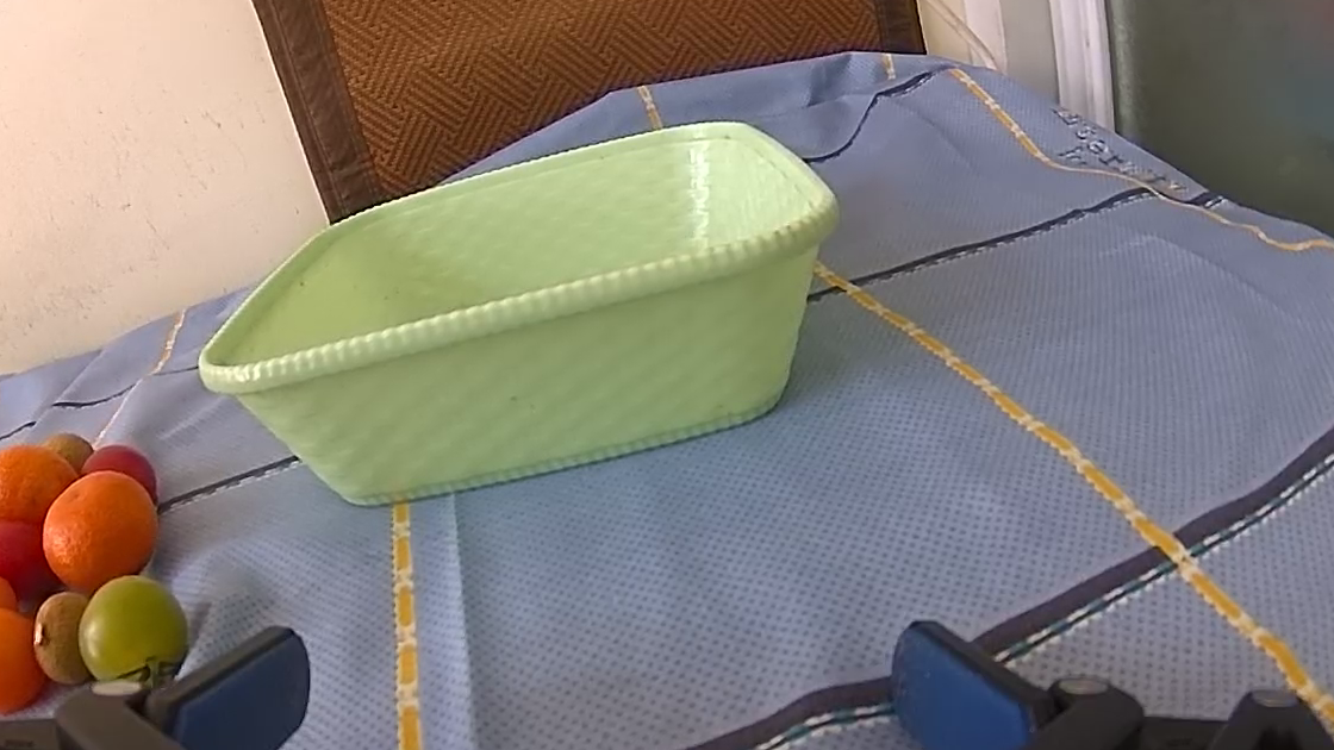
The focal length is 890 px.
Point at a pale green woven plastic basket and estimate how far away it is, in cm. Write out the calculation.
Position in the image: (548, 386)
Edge pixels: (220, 395), (819, 248)
Span in pixels = √((819 − 220)² + (395 − 248)²) = 617 px
Actual span ≈ 15.2 cm
Distance from the camera = focal length × actual span ÷ span in pixels = 890 × 15.2 ÷ 617 = 21.9 cm
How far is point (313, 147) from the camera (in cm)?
47.6
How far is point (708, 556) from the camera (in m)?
0.191
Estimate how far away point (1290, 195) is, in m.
0.333
